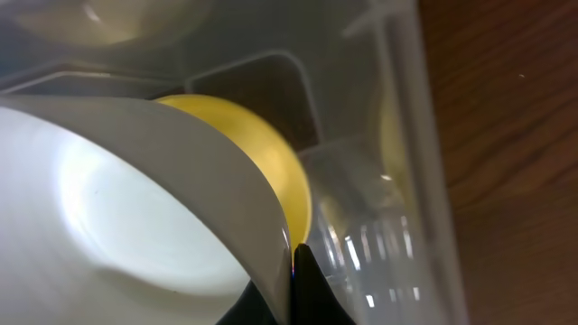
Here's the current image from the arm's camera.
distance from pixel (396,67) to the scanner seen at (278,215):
Not visible.
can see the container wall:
Yes.
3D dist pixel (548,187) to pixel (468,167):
2.4in.
